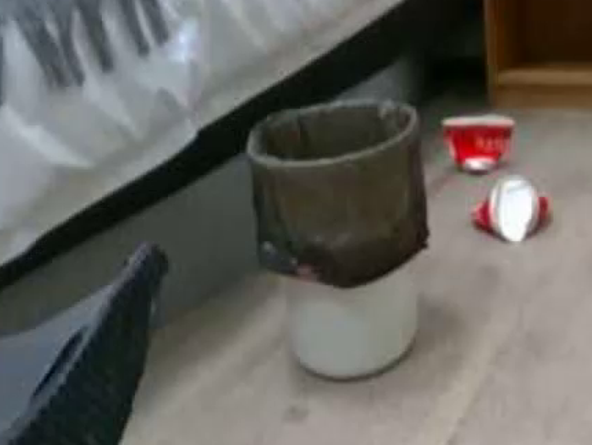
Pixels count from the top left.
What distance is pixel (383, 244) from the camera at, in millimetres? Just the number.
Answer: 910
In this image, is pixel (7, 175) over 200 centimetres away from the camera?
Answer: nope
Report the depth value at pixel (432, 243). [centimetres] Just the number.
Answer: 127.8
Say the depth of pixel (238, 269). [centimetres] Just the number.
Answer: 130.5
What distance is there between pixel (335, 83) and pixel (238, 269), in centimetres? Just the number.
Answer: 38.5
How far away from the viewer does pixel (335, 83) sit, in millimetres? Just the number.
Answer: 1471
